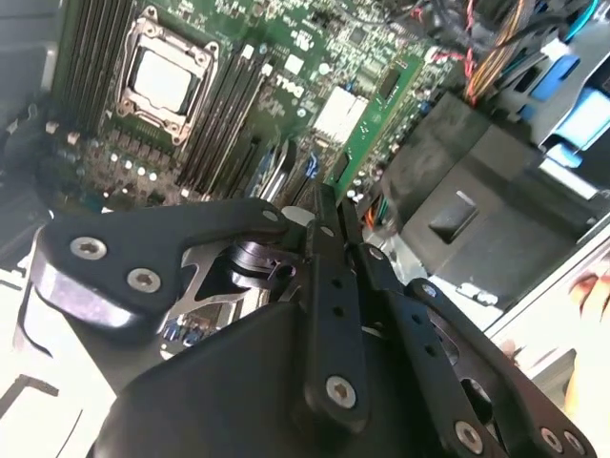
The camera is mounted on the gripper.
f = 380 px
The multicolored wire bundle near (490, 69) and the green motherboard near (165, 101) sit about 26.8 centimetres from each other.
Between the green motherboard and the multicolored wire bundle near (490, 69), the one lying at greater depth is the green motherboard.
